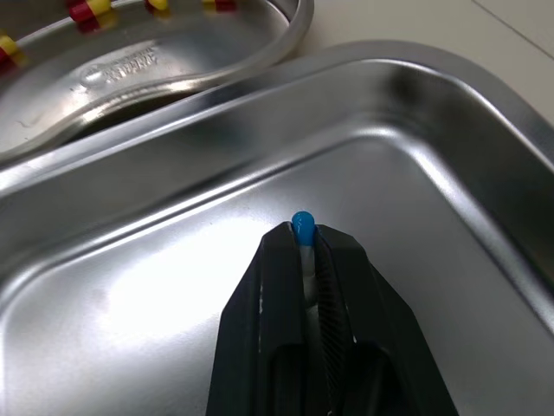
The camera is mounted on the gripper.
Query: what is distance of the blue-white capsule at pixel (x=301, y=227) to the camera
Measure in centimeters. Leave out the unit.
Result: 9.6
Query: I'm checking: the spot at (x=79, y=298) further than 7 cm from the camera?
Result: yep
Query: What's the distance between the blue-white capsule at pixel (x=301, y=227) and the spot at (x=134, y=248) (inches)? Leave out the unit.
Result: 2.3
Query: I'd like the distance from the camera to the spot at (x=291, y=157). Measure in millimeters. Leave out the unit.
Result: 128
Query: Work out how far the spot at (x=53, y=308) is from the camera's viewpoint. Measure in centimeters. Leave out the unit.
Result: 10.5
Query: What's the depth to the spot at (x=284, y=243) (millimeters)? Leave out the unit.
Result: 82
